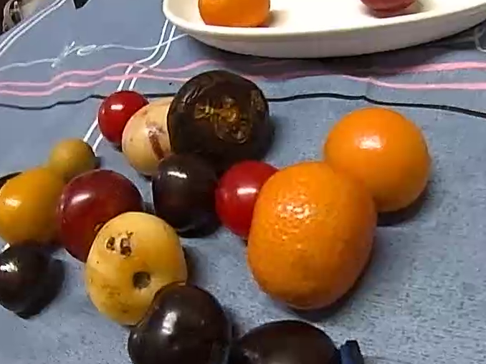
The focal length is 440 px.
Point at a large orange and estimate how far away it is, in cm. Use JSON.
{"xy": [312, 230], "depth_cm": 11.6}
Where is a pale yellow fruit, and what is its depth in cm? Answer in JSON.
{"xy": [136, 256], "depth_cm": 13.5}
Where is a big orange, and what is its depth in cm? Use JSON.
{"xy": [236, 0], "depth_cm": 23.7}
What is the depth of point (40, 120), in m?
0.28
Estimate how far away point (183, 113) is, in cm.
17.1
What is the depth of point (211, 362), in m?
0.11
